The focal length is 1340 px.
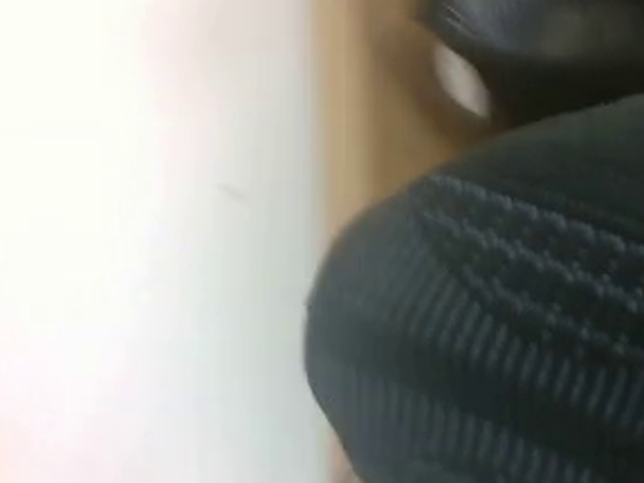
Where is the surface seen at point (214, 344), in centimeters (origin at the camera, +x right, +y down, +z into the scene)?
(-5.0, 4.8, 63.0)

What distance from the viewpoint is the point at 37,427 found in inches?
27.04

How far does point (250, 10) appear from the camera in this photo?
0.683 meters

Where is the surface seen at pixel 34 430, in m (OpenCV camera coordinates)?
(-0.143, 0.095, 0.687)

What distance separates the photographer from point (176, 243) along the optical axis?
2.185ft

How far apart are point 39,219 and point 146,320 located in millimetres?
109

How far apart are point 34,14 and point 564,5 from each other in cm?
42.4

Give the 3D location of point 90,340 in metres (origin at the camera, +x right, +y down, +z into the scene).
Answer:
(-0.114, 0.050, 0.683)

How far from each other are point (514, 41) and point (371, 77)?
4.9 cm

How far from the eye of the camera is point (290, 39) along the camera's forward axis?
2.166 feet

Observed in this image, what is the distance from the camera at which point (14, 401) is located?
2.310 feet

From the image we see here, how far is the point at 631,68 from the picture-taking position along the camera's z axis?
1.427ft

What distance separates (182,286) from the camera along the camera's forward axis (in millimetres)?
655

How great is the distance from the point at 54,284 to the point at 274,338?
0.156m

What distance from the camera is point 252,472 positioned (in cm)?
59.2

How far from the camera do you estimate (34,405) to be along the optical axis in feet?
2.274
